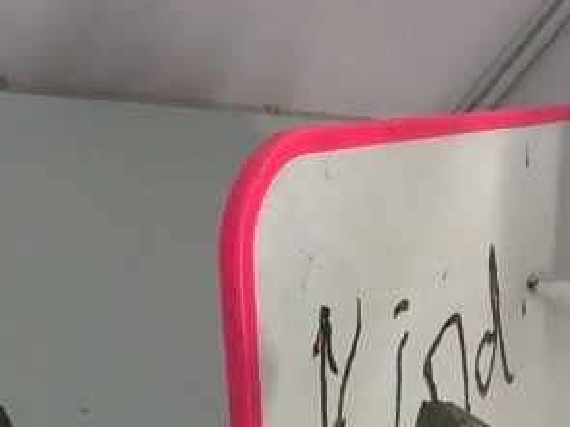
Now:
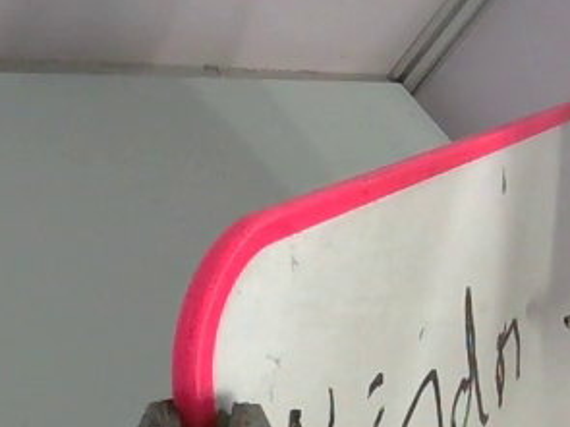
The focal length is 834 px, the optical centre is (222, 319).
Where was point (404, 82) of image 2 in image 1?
hidden
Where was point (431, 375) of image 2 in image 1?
[455, 317]
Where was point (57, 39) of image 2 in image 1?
[128, 71]
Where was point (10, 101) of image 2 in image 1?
[84, 123]
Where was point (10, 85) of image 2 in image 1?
[84, 109]
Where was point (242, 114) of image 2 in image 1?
hidden
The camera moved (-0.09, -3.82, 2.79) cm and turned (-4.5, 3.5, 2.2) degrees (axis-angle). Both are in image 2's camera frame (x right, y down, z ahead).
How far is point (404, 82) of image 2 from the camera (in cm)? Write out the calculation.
In image 1: hidden, so can't triangulate
Depth by eye ≈ 89.0 cm
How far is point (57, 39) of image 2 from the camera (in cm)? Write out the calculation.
In image 1: (128, 71)
Lens distortion: small
Without the rotation = (128, 71) rotated by (4.5, -3.5, -2.2) degrees = (62, 0)
Shift in y = 0 - 39 = -39 px
Pixels from centre = 0 - 319 = -319 px
Depth = (focal length × move down - pixels from centre × move ahead) / shift = (834 × (-3.82) - (-319) × 2.79) / (-39) = (-3185.88 - (-890.01)) / (-39) = -2295.87 / (-39) = 58.9 cm
